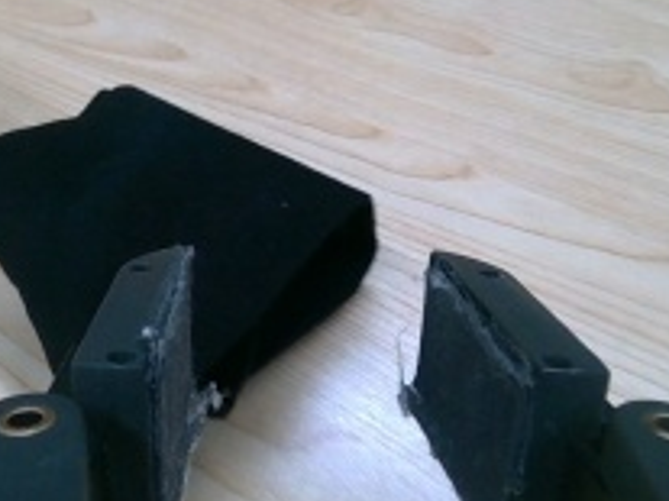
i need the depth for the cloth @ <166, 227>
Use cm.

17.0 centimeters.

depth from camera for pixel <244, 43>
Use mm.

270 millimeters.

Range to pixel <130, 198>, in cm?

17.4 centimeters.

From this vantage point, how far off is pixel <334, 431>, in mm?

172 millimeters.

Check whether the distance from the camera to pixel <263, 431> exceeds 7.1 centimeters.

Yep.

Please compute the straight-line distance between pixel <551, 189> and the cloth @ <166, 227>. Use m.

0.119 meters.

